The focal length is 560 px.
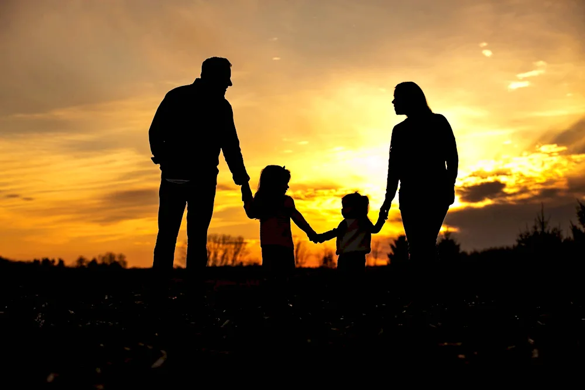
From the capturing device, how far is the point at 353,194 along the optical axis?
28.7ft

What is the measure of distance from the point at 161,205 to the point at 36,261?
37.1ft

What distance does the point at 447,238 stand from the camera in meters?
43.9

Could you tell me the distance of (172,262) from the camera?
6.95 m

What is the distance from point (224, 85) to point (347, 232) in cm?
294

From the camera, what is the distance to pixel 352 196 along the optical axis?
8.70 m

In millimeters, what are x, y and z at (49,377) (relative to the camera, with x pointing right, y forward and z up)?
(-1824, 4168, -1370)

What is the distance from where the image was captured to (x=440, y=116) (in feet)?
23.7

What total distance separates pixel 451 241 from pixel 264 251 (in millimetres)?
38160

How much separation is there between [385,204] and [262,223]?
5.86 ft

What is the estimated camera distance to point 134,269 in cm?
1555

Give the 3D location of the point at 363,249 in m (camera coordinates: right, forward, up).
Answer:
(1.08, 8.42, -0.83)

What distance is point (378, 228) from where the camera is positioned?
8.41m

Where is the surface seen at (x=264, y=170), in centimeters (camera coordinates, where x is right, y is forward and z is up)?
(-39, 771, 34)

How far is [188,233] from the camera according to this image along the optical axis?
7.05m

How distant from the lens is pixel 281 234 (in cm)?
770

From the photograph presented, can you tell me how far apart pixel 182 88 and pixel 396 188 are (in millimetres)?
3146
